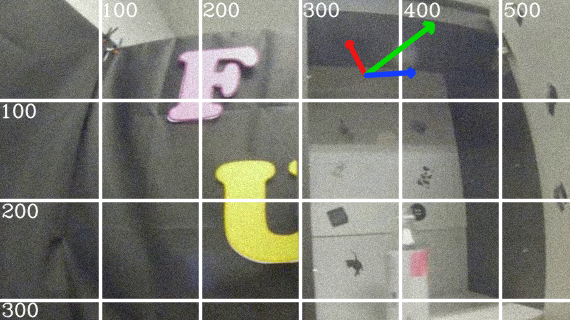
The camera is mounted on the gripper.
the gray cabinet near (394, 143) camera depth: 26.0 inches
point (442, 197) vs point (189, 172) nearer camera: point (442, 197)
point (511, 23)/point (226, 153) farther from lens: point (226, 153)
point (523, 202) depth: 15.5 inches
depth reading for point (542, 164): 13.6 inches
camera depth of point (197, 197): 31.9 inches
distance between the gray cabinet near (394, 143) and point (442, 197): 6.9 inches
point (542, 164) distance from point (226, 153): 29.7 inches
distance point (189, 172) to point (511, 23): 33.7 inches
